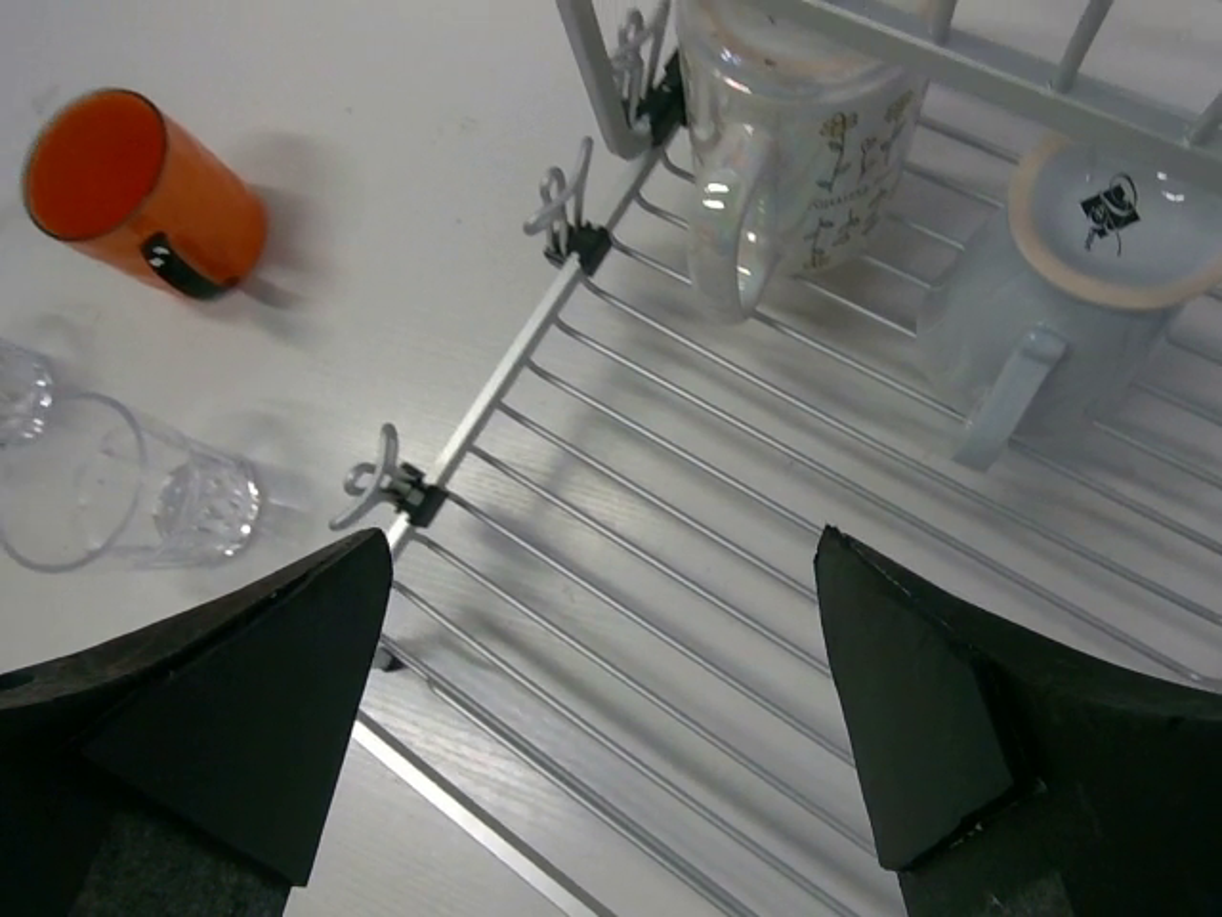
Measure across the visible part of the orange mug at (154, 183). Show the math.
Physical size ≈ 8.1 cm
Opposite edges: (115, 265), (181, 127)
Size in pixels = √((181 − 115)² + (265 − 127)²) = 153 px
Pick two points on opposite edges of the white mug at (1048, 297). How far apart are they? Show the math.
Physical size ≈ 7.2 cm
Opposite edges: (976, 237), (1137, 371)
Size in pixels = √((1137 − 976)² + (371 − 237)²) = 209 px
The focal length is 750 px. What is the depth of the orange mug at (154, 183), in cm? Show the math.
Depth = focal length × physical size ÷ size in pixels = 750 × 8.1 ÷ 153 = 39.7 cm
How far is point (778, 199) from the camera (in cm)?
27.4
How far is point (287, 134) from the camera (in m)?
0.47
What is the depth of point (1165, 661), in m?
0.31
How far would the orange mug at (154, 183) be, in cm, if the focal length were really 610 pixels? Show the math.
Depth = focal length × physical size ÷ size in pixels = 610 × 8.1 ÷ 153 = 32.3 cm
